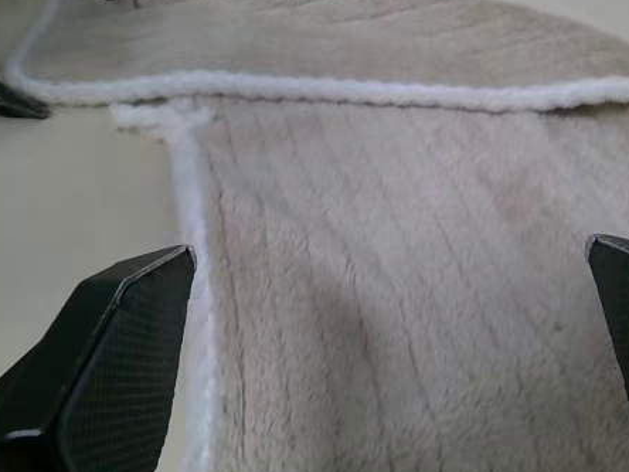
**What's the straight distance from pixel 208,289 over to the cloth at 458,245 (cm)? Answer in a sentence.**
The vector from pixel 208,289 to the cloth at 458,245 has a length of 7.4 centimeters.

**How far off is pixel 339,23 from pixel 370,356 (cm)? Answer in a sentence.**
The segment joining pixel 370,356 and pixel 339,23 has a length of 17.6 centimeters.

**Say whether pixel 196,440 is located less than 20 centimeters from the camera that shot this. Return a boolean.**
true

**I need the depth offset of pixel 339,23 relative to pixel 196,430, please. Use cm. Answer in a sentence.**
Relative to pixel 196,430, pixel 339,23 is further back by 12.6 centimeters.

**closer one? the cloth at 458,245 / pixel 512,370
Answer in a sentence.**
Checking the cloth at 458,245 against pixel 512,370, the one with less depth is pixel 512,370.

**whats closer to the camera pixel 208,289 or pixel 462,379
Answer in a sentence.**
Pixel 208,289 and pixel 462,379 differ in depth, and the closer of them is pixel 462,379.

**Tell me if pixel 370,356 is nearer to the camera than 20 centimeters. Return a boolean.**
true

